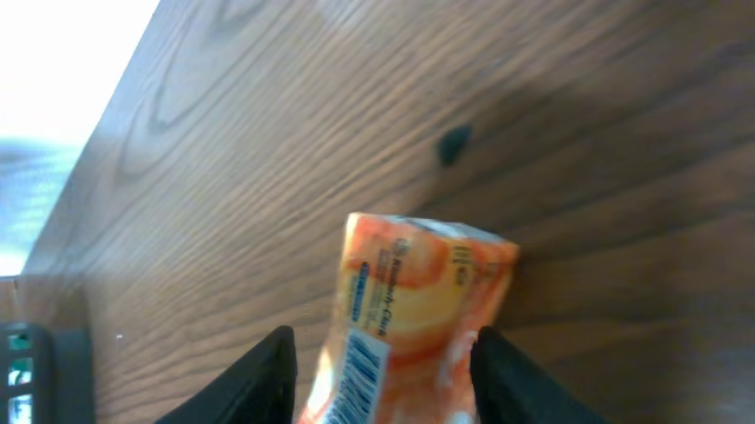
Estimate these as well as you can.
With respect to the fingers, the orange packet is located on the right.
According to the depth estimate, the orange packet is 8.2cm from the camera.
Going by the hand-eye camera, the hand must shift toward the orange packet up.
